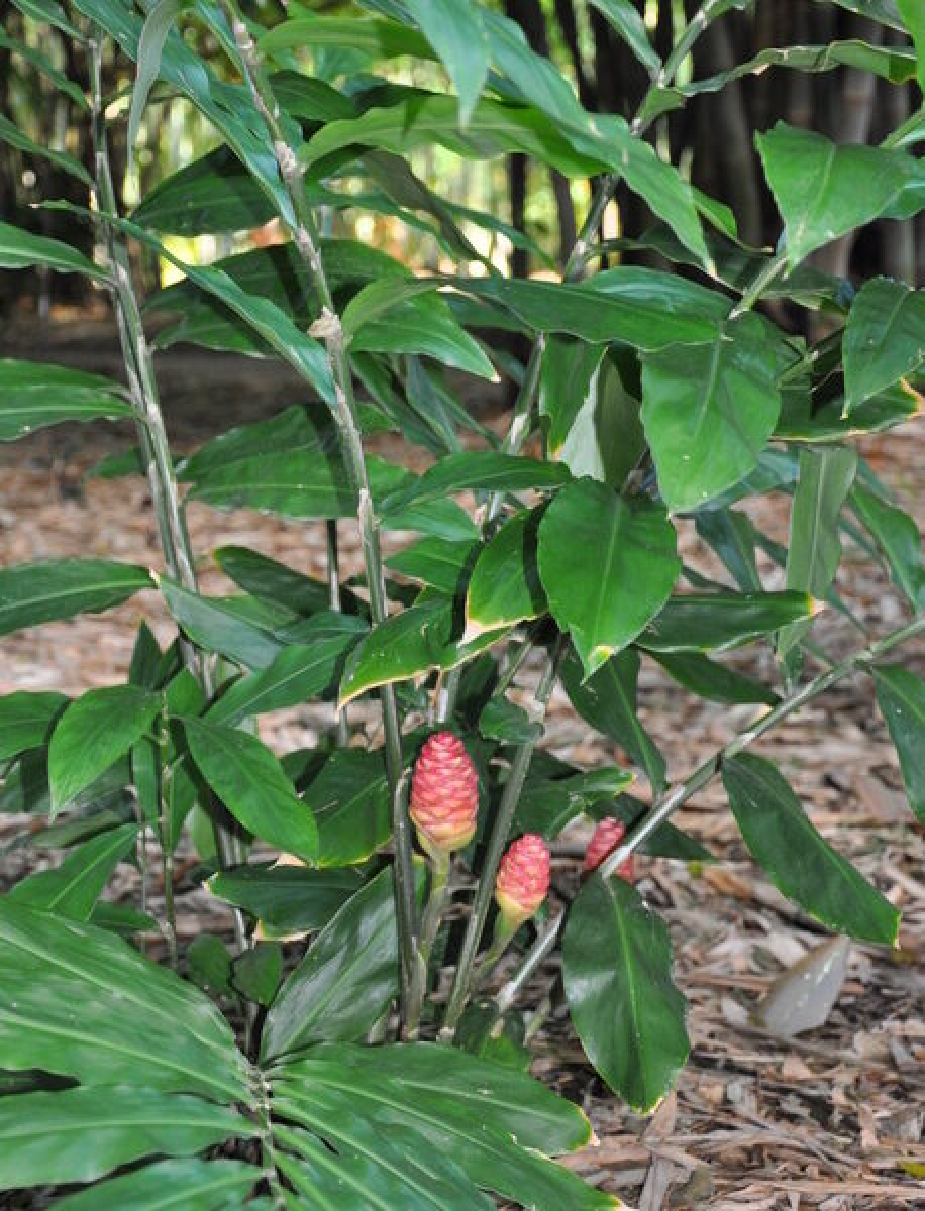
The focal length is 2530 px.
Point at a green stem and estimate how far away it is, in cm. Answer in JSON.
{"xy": [154, 434], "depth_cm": 201.6}
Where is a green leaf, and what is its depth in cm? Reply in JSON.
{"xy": [625, 992], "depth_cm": 194.8}
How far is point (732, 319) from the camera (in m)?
1.72
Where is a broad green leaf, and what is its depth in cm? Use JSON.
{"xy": [612, 307], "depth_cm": 167.5}
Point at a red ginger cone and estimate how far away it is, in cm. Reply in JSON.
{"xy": [445, 794], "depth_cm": 180.7}
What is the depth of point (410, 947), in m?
1.93
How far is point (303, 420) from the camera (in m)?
2.09
